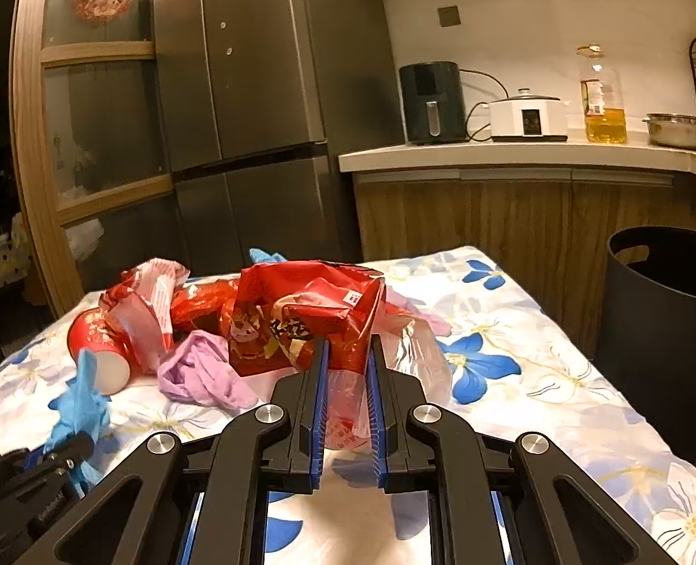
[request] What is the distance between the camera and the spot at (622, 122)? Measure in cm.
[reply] 78.6 centimeters from the camera.
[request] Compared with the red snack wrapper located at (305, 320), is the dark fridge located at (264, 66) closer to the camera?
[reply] no
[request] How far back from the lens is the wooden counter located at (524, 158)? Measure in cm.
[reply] Roughly 73.1 centimeters.
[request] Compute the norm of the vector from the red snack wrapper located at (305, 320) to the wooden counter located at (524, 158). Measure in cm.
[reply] 80.8 centimeters
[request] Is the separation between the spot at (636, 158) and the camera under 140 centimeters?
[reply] yes
